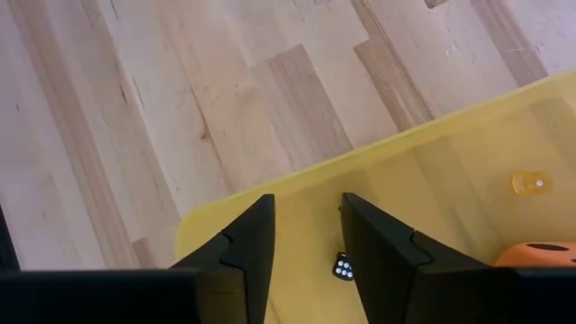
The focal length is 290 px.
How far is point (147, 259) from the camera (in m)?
0.218
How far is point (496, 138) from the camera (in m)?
0.188
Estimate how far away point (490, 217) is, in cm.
18.5
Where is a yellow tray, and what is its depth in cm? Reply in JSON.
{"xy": [433, 174], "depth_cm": 19.2}
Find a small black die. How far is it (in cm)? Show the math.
Position in the image: (340, 268)
Opposite edges: (342, 252), (342, 279)
Span in pixels = 279 - 252 = 27 px
True span ≈ 1.6 cm
Depth = focal length * true span / span in pixels = 290 * 1.6 / 27 = 17.2 cm
